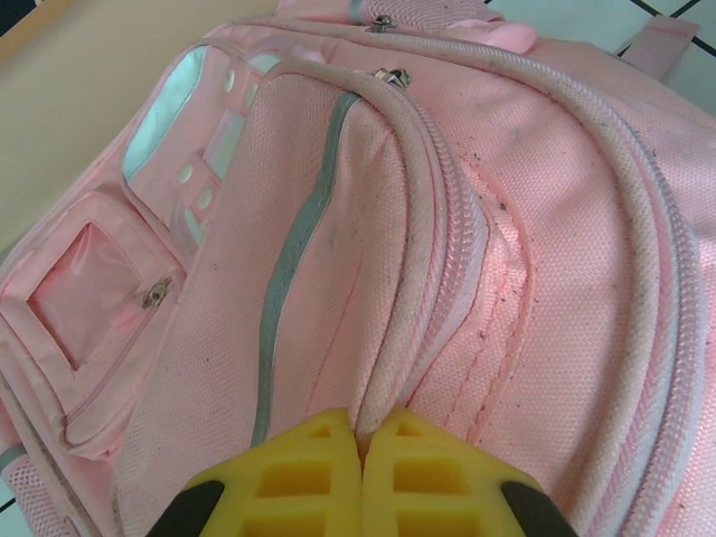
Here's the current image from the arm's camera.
(1) Looking at this photo, is the backpack seen at [537, 224] farther from the camera than point [130, 92]? Answer yes or no.
Solution: no
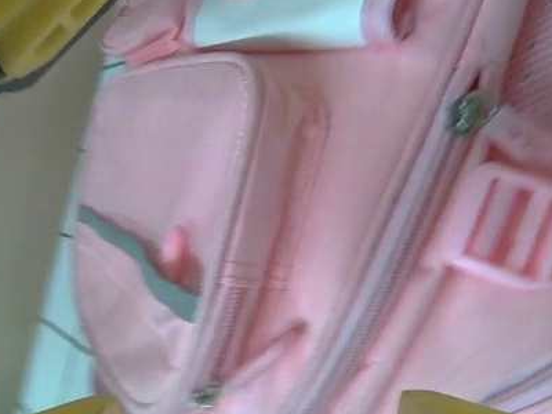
(2) Looking at this photo, is point [432, 26] farther from the camera than point [18, 250]? Answer yes or no.
Solution: no
